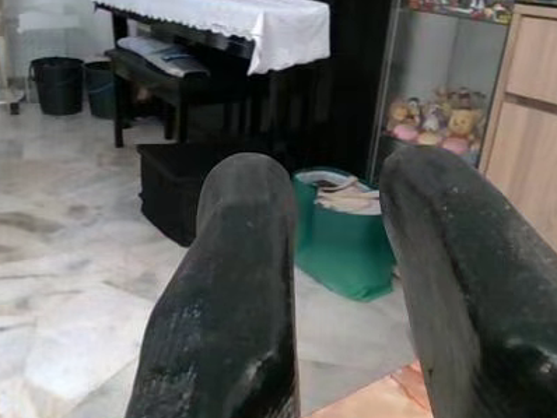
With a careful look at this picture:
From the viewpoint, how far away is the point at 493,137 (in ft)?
3.763

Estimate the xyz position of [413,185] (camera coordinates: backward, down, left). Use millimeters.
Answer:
(-86, -4, -21)

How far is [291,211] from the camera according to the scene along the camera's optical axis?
8.5cm

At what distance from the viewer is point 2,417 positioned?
113.2 cm

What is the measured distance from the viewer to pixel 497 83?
111.1cm

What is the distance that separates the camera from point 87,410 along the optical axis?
1.168m

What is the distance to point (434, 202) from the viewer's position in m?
0.078

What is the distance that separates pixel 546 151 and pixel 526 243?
1.108 m

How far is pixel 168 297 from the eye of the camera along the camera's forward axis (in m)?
0.069

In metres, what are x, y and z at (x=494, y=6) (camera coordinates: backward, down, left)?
(-1.430, -0.521, -0.557)

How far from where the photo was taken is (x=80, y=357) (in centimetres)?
130.5

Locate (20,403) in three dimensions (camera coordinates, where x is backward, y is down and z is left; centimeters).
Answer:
(-116.5, 40.2, 53.2)

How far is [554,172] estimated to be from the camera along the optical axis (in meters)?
1.060
